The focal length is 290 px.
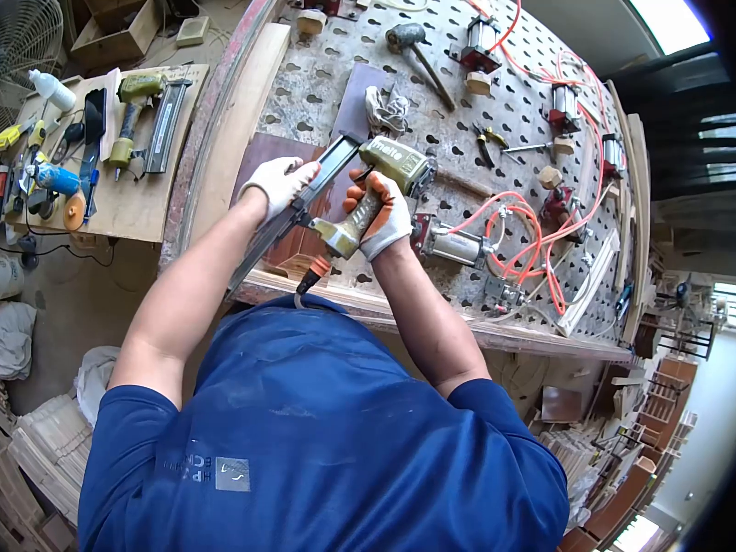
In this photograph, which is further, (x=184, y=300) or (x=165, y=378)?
(x=184, y=300)

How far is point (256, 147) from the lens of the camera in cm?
60.6

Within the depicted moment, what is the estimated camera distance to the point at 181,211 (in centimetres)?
52.8

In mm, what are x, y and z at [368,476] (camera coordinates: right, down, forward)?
(4, 139, 162)

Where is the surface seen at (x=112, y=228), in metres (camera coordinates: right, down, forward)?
(-0.612, -0.113, 0.471)

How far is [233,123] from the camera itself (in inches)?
21.77

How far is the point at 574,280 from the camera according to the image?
1.001 metres

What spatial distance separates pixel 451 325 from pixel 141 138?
2.602 feet

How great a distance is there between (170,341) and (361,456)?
0.760 ft

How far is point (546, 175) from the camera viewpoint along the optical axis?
780 mm

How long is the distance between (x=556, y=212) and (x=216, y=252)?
103.5 cm

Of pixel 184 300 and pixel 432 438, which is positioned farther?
pixel 184 300

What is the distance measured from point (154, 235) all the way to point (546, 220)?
1233mm

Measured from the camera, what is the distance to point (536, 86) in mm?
792

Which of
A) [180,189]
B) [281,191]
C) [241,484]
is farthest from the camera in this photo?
[180,189]

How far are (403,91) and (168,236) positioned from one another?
0.740 metres

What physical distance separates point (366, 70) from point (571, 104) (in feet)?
2.781

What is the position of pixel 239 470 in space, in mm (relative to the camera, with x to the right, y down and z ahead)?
(-78, 127, 138)

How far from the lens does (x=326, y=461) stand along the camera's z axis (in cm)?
17.1

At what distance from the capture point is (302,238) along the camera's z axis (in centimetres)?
67.7

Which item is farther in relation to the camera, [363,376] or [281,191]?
[281,191]

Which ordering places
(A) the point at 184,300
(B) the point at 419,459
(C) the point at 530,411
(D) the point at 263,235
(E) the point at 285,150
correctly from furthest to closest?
(C) the point at 530,411 > (E) the point at 285,150 > (D) the point at 263,235 > (A) the point at 184,300 > (B) the point at 419,459

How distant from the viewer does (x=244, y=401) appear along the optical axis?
7.80 inches
